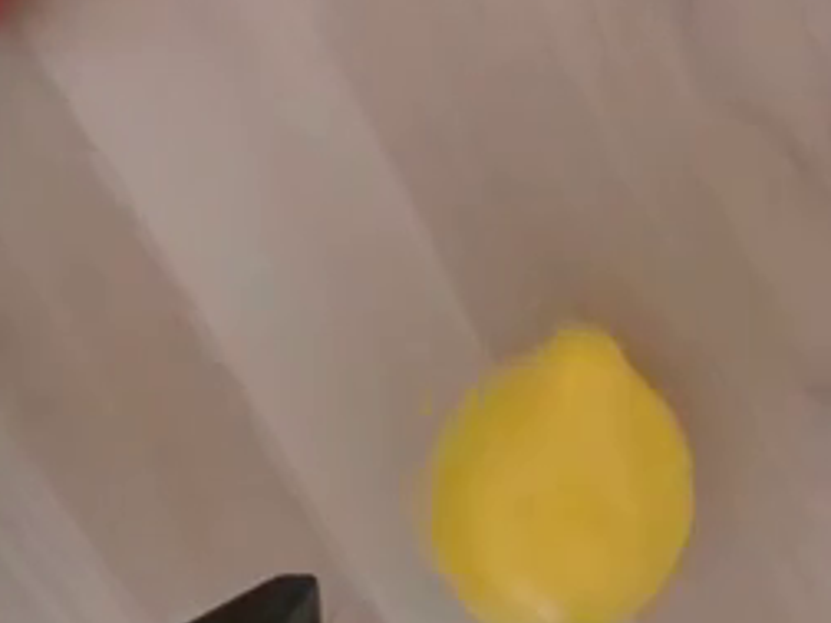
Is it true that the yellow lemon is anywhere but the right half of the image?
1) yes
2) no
2) no
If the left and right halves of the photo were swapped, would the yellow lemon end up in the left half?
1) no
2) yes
2) yes
